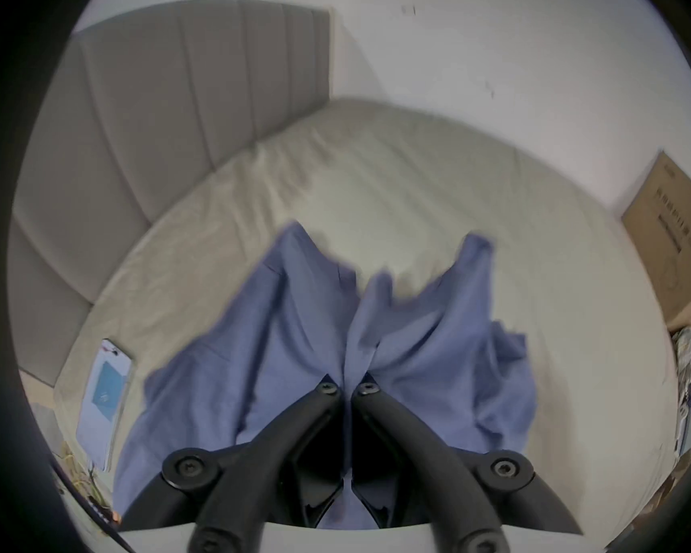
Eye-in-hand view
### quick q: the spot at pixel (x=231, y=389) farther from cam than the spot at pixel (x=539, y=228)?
No.

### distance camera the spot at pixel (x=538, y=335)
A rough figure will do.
Around 21 cm.

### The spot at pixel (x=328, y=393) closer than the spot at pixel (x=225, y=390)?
Yes.

